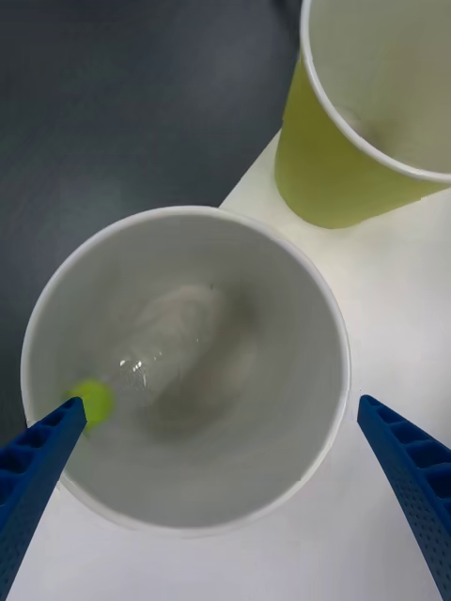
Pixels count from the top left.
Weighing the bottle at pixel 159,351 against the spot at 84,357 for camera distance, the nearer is the spot at 84,357.
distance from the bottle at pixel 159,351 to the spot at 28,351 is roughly 22.0 cm
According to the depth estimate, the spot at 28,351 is 22.5 cm from the camera.
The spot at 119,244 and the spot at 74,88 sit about 38.0 cm from each other.
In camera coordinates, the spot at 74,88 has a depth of 50.1 cm.
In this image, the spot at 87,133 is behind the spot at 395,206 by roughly 14.0 cm.
